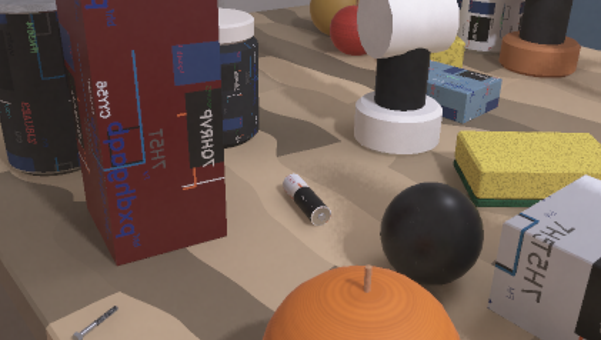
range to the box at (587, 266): 0.271 m
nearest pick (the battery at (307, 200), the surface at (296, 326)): the surface at (296, 326)
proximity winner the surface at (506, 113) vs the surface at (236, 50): the surface at (236, 50)
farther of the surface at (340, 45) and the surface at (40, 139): the surface at (340, 45)
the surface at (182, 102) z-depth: 0.335 m
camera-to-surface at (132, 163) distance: 0.335 m
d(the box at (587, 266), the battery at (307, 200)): 0.182 m
